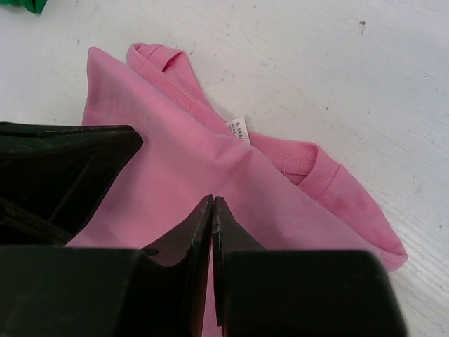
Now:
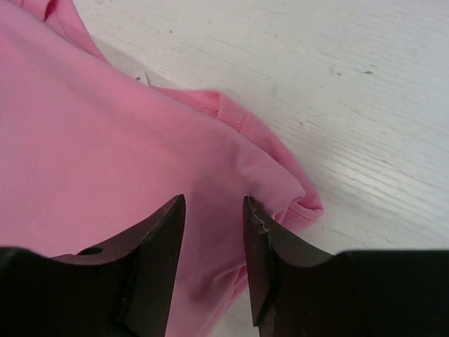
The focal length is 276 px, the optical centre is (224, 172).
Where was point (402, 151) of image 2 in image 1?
out of view
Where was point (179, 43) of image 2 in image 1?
[334, 120]
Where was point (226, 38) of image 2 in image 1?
[382, 129]
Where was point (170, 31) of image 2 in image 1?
[327, 108]
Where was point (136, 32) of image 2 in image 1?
[293, 99]
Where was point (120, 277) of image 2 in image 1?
on the gripper
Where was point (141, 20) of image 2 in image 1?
[300, 90]
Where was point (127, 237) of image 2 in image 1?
on the gripper
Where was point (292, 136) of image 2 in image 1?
[428, 235]
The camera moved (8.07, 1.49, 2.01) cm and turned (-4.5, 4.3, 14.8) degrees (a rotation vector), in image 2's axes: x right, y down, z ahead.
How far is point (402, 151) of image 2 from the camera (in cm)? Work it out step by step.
Match in image 1: out of view, so can't triangulate
Estimated depth ≈ 14.8 cm
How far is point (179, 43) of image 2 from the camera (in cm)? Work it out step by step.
Match in image 1: (334, 120)
Lens distortion: small
Corrected for the turn = (334, 120) rotated by (4.5, -4.3, -14.8) degrees = (293, 75)
Shift in x = 293 - 179 = 114 px
Pixels from centre = 293 - 224 = 69 px
Depth = (focal length · move right - pixels from centre · move ahead) / shift = (276 · 8.07 - 69 · 2.01) / 114 = (2227.32 - 138.69) / 114 = 2088.63 / 114 = 18.3 cm
